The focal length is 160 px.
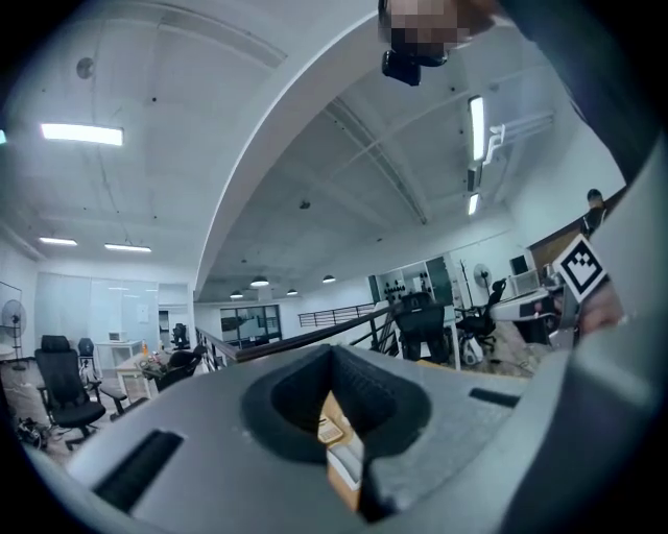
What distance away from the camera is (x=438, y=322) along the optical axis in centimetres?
132.6

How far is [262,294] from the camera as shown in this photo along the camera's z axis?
601.3cm

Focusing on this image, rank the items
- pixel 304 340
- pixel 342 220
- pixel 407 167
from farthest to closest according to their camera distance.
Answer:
pixel 342 220
pixel 407 167
pixel 304 340

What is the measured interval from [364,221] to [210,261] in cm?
400.7

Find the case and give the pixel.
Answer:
[344,460]

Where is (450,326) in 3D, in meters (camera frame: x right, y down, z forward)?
(1.382, 0.720, 1.553)

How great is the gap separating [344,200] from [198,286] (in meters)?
4.301

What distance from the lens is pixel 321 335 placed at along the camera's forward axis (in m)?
1.189

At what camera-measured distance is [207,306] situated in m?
5.168

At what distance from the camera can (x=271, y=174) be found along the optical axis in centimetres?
241.5

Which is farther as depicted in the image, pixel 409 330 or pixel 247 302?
pixel 247 302

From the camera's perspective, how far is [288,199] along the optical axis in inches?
122.26

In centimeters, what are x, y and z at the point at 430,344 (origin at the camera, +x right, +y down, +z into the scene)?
(98.3, 79.8, 136.0)

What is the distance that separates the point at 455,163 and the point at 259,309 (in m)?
7.990

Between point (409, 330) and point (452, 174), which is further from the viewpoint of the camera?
point (452, 174)

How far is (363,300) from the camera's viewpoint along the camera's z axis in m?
5.917

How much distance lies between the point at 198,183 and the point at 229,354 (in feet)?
9.679

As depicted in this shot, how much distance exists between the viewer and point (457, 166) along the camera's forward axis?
8.694 ft
